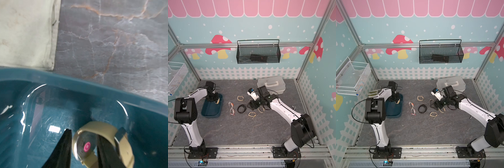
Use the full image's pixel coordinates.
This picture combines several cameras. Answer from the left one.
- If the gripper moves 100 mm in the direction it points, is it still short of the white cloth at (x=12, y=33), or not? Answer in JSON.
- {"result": false}
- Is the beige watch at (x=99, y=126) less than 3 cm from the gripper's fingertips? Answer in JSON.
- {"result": true}
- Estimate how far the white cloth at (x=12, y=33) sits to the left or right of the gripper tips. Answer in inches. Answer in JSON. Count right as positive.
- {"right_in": -2.9}
